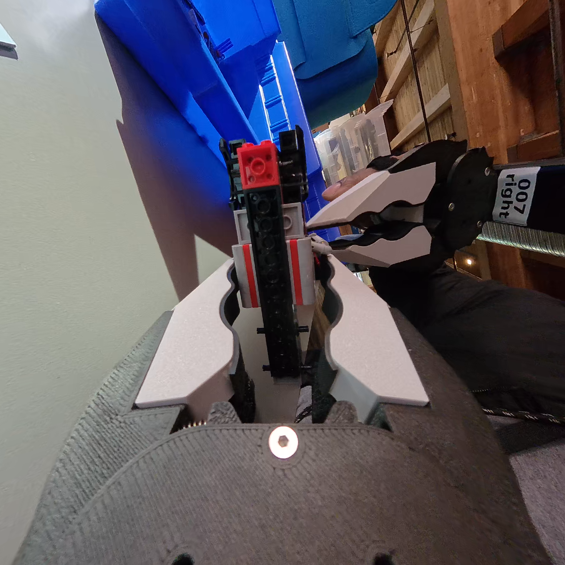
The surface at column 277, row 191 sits nine centimetres from the camera.
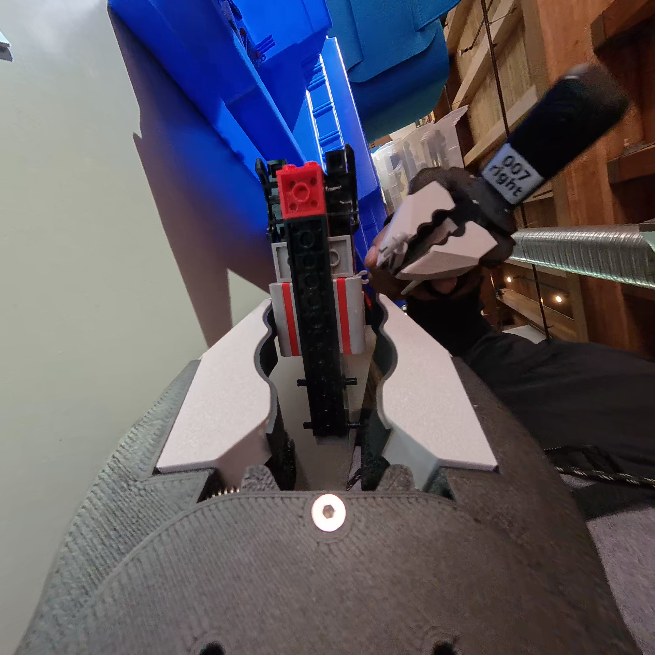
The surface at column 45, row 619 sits four centimetres from the camera.
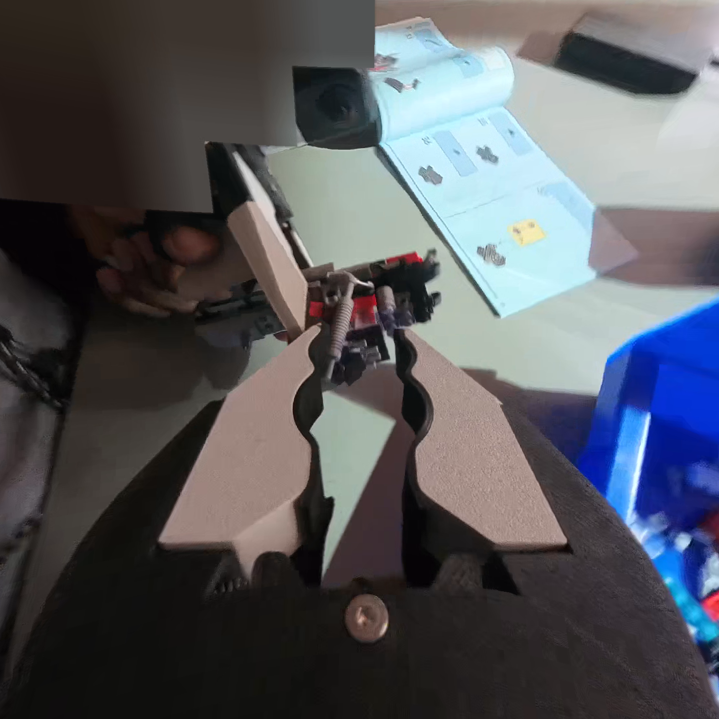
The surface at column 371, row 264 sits seventeen centimetres from the camera.
